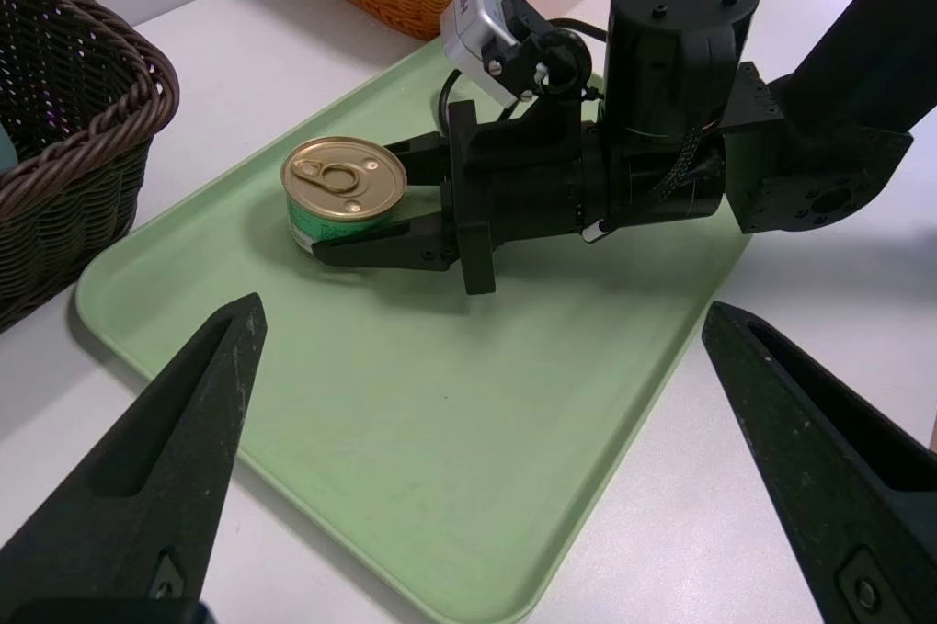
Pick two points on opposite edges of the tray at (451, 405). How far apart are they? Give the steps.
Actual size: about 27.3 cm
Edges: (200, 191), (628, 443)
Size in pixels = sqrt((628 - 200)^2 + (443 - 191)^2) = 497 px
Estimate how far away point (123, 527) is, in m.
0.068
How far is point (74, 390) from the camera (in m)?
0.277
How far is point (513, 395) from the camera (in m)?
0.307
